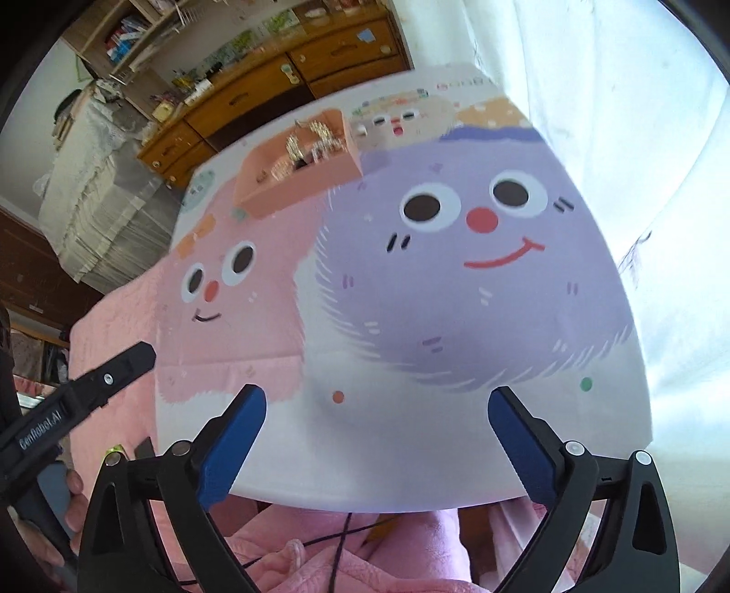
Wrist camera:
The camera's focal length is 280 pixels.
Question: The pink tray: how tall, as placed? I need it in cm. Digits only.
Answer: 5

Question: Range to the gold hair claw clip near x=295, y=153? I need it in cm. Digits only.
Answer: 35

